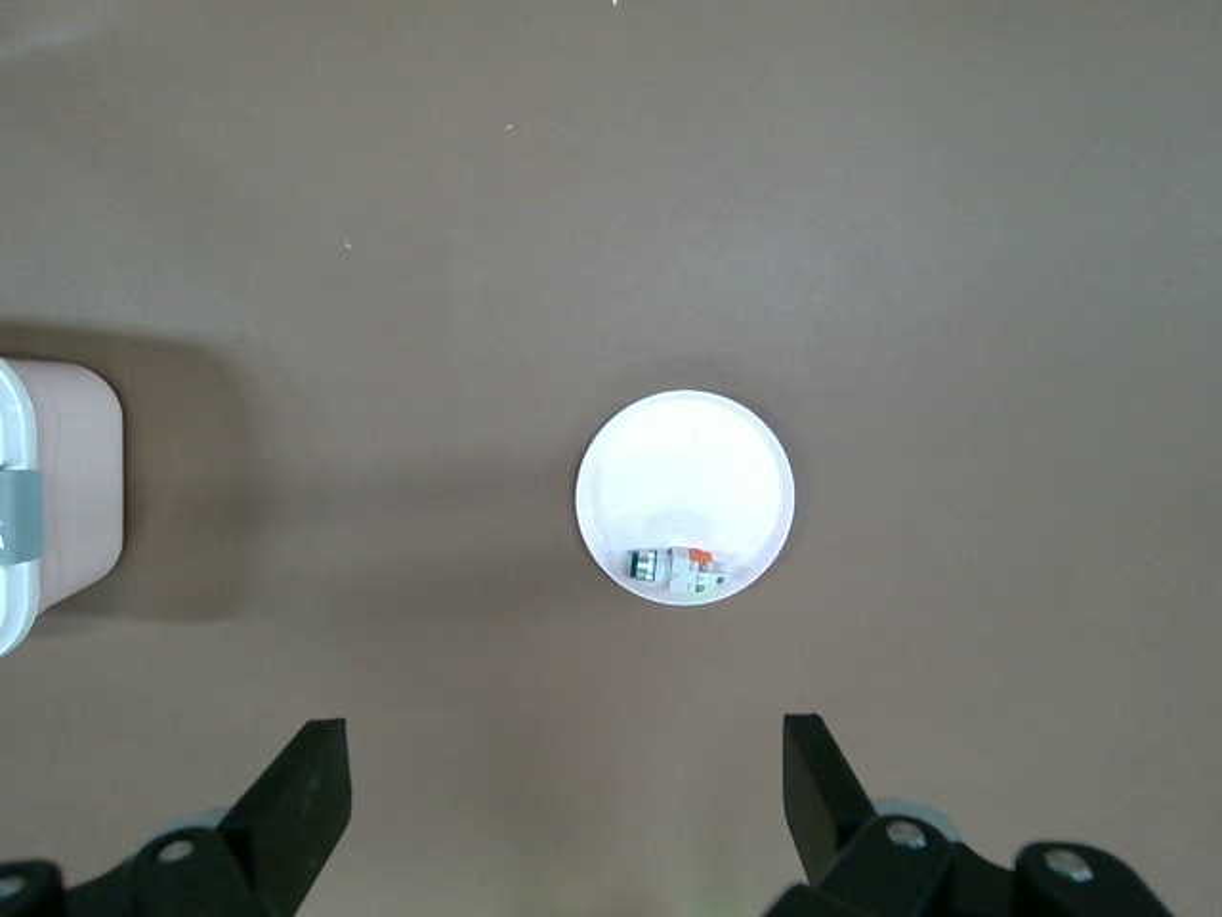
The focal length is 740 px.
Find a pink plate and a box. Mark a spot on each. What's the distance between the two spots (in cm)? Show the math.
Pink plate: pixel (684, 469), depth ≈ 63.6 cm
Box: pixel (50, 488), depth ≈ 52.9 cm
Offset across the image ≈ 46.8 cm
Depth offset = 63.6 - 52.9 = 10.7 cm
Straight-line distance = √(offset across the image² + depth offset²) = √(46.8² + 10.7²) = 48.0 cm
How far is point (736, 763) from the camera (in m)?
0.675
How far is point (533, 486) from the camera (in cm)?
64.6
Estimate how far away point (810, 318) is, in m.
0.620
